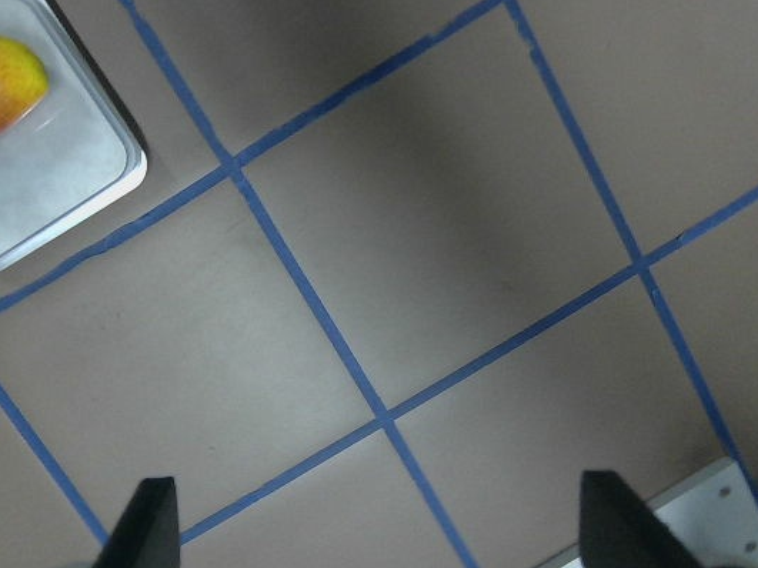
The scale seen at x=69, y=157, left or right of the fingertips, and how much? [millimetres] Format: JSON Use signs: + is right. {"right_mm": -186}
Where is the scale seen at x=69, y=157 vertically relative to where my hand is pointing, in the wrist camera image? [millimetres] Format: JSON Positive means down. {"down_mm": -88}
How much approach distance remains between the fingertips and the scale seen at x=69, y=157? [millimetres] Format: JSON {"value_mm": 298}
